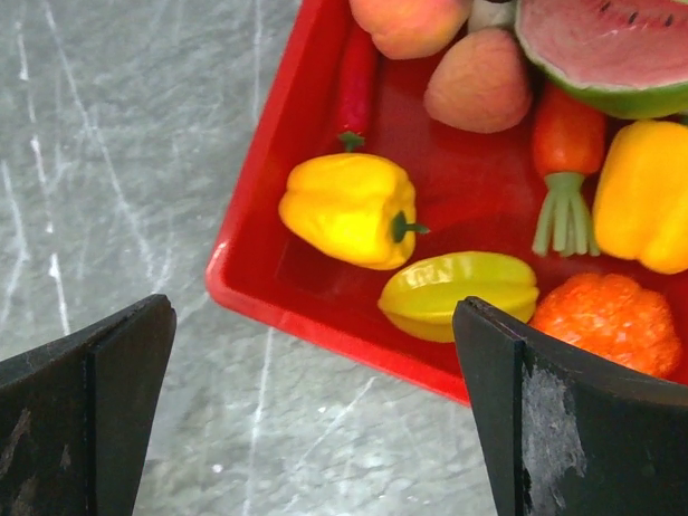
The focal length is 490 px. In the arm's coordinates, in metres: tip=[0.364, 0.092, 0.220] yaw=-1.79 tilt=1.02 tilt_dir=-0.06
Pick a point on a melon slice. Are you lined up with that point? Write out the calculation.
Melon slice: at (642, 54)
Going straight down, the gripper lands at: (389, 310)
Offset right in the picture ~ 0.137 m
Offset up in the picture ~ 0.126 m
Picture right, in the arm's axes = (cos(yaw), sin(yaw)) = (cos(-1.79), sin(-1.79)) = (-0.217, -0.976)
Picture up, in the arm's axes = (-sin(yaw), cos(yaw)) = (0.976, -0.217)
Move = offset right * picture right + offset up * picture up = 0.137 * (-0.217, -0.976) + 0.126 * (0.976, -0.217) = (0.093, -0.161) m
New position = tip + move = (0.364, 0.092) + (0.093, -0.161) = (0.457, -0.069) m
Distance to move = sqrt(0.093**2 + (-0.161)**2) = 0.186 m
Lined up (within 0.02 m)? 0.186 >= 0.02, so no
